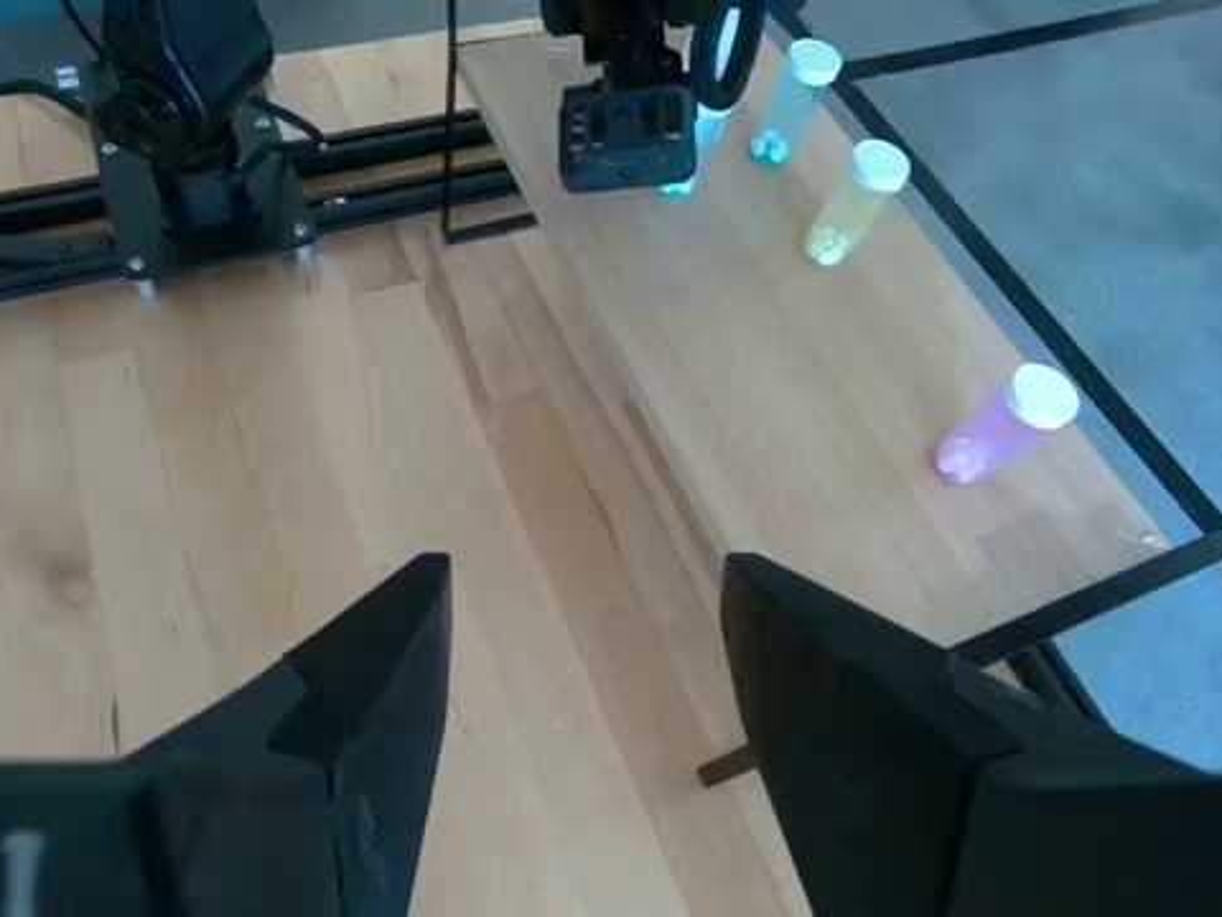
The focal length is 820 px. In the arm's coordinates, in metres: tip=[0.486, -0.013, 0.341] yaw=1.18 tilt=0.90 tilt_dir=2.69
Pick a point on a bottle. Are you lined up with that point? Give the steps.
Bottle: at (1029, 408)
Where the gripper would land if lowered vertically: (467, 845)
Offset right in the picture ≈ 0.203 m
Offset up in the picture ≈ 0.134 m
Picture right, in the arm's axes = (cos(yaw), sin(yaw)) = (cos(1.18), sin(1.18)) = (0.381, 0.925)
Picture up, in the arm's axes = (-sin(yaw), cos(yaw)) = (-0.925, 0.381)
Move = offset right * picture right + offset up * picture up = 0.203 * (0.381, 0.925) + 0.134 * (-0.925, 0.381) = (-0.047, 0.239) m
Target = tip + move = (0.486, -0.013) + (-0.047, 0.239) = (0.439, 0.226) m
Distance to move = sqrt((-0.047)^2 + 0.239^2) = 0.244 m
Lined up (within 0.02 m)? 0.244 >= 0.02, so no
